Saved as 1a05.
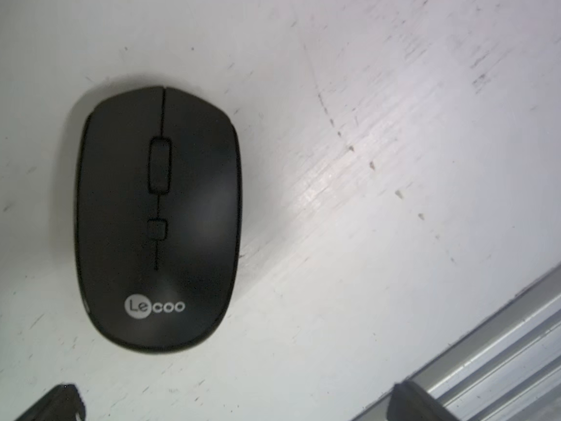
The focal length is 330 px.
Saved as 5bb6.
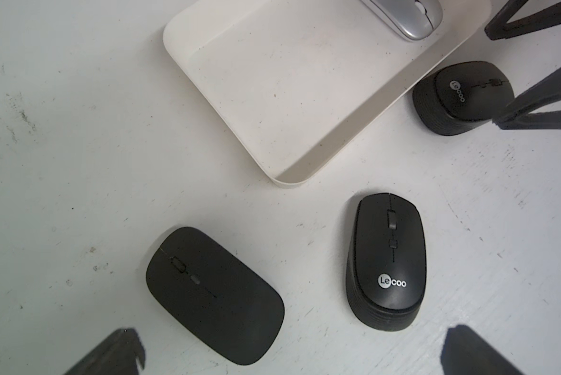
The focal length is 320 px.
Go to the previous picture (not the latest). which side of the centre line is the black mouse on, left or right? left
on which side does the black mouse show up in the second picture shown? right
